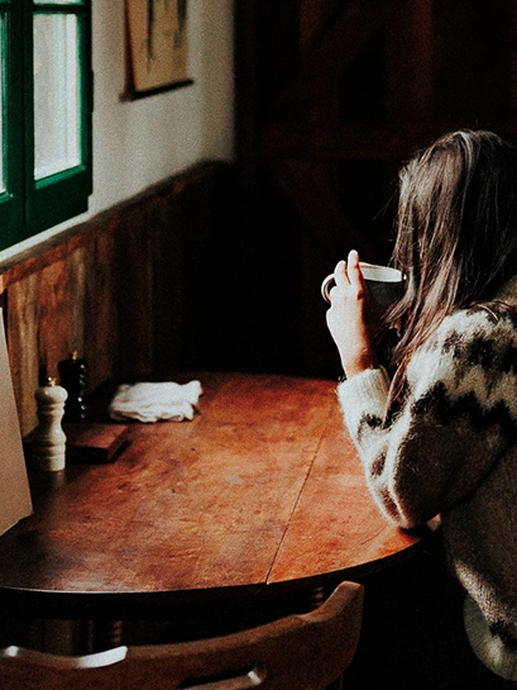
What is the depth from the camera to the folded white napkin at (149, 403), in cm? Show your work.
Edges: (109, 403), (198, 400)
Real size across the view ≈ 17.3 cm
Apparent size = √((198 − 109)² + (403 − 400)²) = 89 px
Focal length ≈ 1520 px
Distance = focal length × real size / apparent size = 1520 × 17.3 / 89 = 295.5 cm
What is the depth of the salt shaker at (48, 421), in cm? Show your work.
Edges: (49, 382), (48, 471)
Real size across the view ≈ 15.0 cm
Apparent size = √((49 − 48)² + (471 − 382)²) = 89 px
Distance = focal length × real size / apparent size = 1520 × 15.0 / 89 = 256.2 cm
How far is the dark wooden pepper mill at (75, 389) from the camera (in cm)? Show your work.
Edges: (72, 351), (76, 421)
Real size across the view ≈ 13.0 cm
Apparent size = √((76 − 72)² + (421 − 351)²) = 70 px
Distance = focal length × real size / apparent size = 1520 × 13.0 / 70 = 282.3 cm
